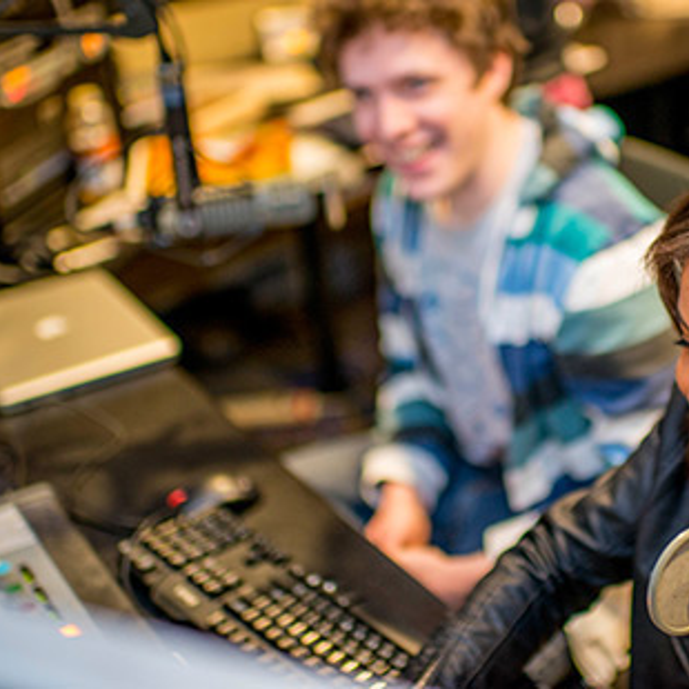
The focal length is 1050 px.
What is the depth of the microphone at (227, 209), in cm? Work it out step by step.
Edge pixels: (136, 223), (317, 201)
Physical span across the view ≈ 27.8 cm
Apparent span = √((317 − 136)² + (223 − 201)²) = 182 px
Depth = focal length × physical span / apparent span = 1050 × 27.8 / 182 = 160.4 cm
